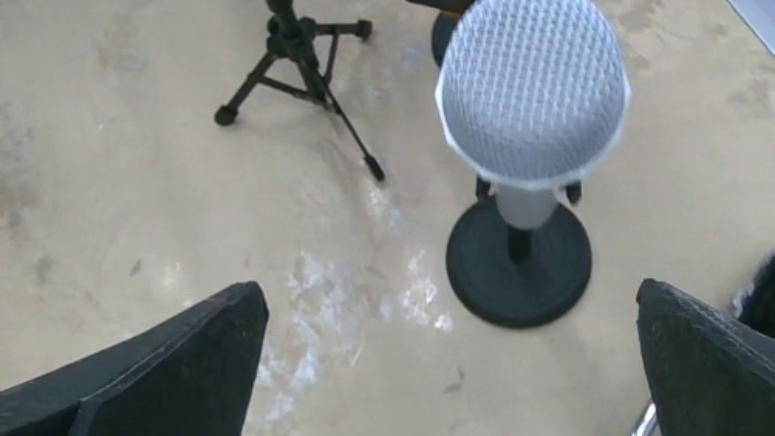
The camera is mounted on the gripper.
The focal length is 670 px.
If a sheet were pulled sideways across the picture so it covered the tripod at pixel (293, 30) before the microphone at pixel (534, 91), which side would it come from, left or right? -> left
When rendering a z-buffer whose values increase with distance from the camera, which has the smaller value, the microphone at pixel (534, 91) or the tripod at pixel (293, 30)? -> the microphone
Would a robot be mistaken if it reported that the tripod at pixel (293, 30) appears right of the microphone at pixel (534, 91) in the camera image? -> yes
